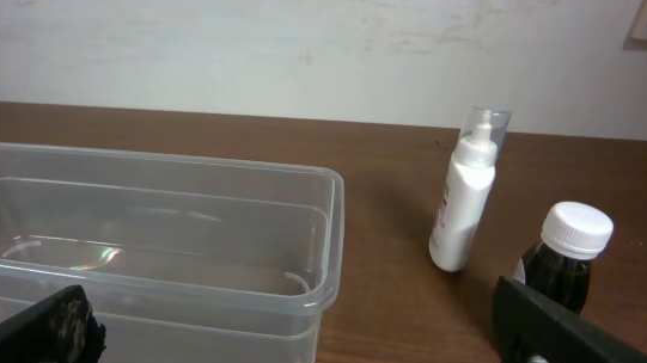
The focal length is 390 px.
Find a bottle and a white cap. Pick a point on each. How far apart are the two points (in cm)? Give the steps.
Bottle: pixel (471, 173), depth ≈ 29.4 cm
White cap: pixel (578, 227), depth ≈ 21.4 cm
Offset in the image plane ≈ 3.4 cm
Depth offset = 29.4 − 21.4 = 8.0 cm
Total distance = √(offset in the image plane² + depth offset²) = √(3.4² + 8.0²) = 8.7 cm
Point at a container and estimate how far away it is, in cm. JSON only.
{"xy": [195, 241], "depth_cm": 34.6}
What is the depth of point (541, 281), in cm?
23.3
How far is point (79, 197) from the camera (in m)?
0.34
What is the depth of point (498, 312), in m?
0.09
